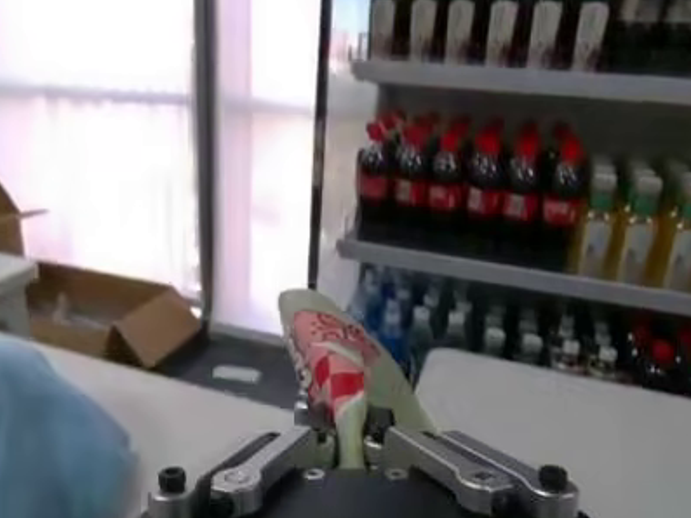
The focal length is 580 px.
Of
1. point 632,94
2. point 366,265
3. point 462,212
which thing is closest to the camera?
point 632,94

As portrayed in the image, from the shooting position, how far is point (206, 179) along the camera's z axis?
6.416 feet

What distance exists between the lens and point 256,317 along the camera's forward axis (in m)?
2.094

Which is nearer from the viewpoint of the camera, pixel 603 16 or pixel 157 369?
pixel 603 16

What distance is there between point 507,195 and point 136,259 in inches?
60.68

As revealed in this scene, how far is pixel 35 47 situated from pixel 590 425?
220.4 cm

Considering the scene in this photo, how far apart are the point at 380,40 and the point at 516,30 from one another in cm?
24.8

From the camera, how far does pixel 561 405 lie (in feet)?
1.847

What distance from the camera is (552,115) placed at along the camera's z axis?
1339 mm

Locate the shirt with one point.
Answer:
[335,367]

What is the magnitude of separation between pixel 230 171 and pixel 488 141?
1067 millimetres

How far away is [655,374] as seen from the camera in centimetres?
110.5

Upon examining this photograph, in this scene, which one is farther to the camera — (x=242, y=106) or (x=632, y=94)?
(x=242, y=106)

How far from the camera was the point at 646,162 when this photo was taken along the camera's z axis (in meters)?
1.200

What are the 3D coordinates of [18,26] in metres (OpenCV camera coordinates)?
(-1.184, -0.839, 2.016)

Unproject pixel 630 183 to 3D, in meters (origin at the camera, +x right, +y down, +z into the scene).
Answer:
(0.514, -0.136, 1.074)

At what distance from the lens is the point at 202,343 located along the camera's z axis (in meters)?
2.102

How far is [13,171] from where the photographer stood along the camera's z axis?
7.239ft
